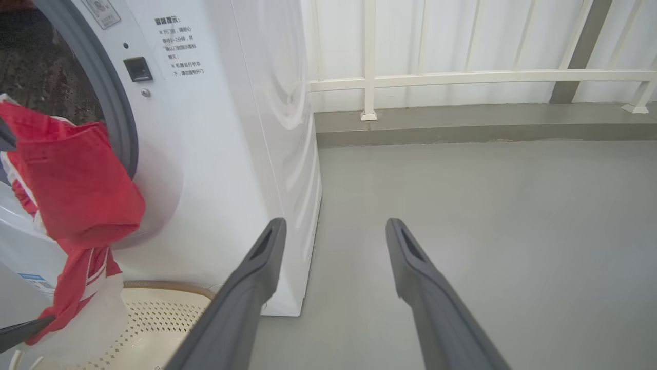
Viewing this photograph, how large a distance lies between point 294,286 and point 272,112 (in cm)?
29.5

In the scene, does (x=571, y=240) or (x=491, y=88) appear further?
(x=491, y=88)

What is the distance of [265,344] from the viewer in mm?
484

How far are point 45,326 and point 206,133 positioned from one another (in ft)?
0.935

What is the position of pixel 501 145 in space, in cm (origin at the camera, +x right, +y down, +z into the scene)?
(72.1, -24.2, 101.3)

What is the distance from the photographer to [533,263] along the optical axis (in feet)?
1.865

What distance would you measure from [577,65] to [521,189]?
74.9 centimetres

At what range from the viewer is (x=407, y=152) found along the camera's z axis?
103.6 centimetres

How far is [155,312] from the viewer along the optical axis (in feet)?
1.578

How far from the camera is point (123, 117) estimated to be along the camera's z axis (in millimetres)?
277

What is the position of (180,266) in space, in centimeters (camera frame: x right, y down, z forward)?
(-24.1, 10.3, 41.8)

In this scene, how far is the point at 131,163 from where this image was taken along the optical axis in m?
0.316

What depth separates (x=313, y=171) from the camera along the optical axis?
2.201 ft

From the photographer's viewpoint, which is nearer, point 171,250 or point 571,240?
point 171,250

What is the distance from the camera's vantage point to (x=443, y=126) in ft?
3.398

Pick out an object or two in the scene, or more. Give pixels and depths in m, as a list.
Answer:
- washing machine (230, 153): 0.277 m

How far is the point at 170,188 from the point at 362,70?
39.97 inches

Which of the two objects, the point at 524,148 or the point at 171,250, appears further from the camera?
the point at 524,148
